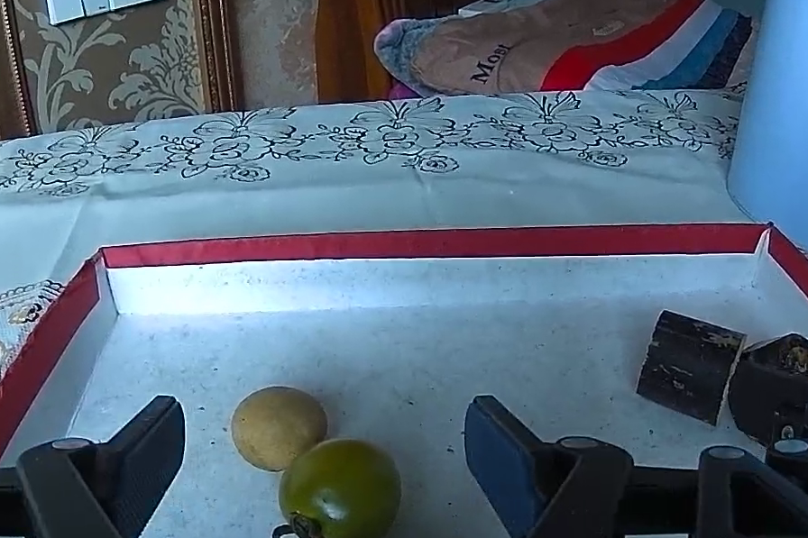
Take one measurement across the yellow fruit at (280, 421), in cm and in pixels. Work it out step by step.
Actual size ≈ 3.1 cm
Endpoints: (239, 455), (312, 396)
Apparent size = √((312 - 239)² + (455 - 396)²) = 94 px
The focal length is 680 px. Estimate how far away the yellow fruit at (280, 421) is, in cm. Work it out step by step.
Distance = focal length × actual size / apparent size = 680 × 3.1 / 94 = 22.4 cm
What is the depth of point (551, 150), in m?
0.456
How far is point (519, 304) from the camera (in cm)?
28.9
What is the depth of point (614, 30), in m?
1.239
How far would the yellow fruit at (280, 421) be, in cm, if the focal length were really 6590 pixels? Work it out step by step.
Distance = focal length × actual size / apparent size = 6590 × 3.1 / 94 = 217.3 cm
